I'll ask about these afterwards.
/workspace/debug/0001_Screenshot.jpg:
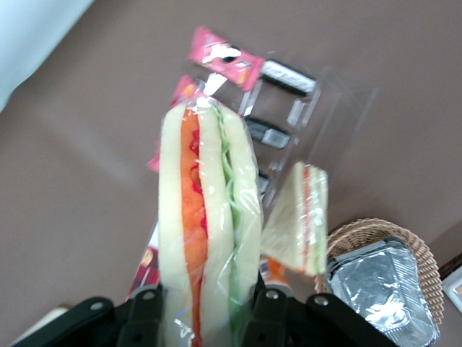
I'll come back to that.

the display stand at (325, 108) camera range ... 0.53 m
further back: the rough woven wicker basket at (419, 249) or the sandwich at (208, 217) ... the rough woven wicker basket
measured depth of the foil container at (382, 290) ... 0.54 m
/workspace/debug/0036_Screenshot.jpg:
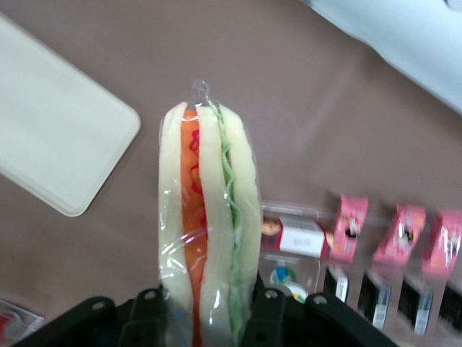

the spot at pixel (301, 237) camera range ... 0.49 m
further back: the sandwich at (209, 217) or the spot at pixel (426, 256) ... the spot at pixel (426, 256)
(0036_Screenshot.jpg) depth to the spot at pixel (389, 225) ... 0.60 m
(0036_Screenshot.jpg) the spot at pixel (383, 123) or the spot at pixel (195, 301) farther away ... the spot at pixel (383, 123)
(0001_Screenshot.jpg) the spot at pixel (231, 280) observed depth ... 0.12 m
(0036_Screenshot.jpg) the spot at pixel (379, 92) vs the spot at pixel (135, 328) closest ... the spot at pixel (135, 328)
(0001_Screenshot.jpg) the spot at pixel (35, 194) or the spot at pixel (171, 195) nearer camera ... the spot at pixel (171, 195)
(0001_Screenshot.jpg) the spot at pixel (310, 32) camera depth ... 0.50 m
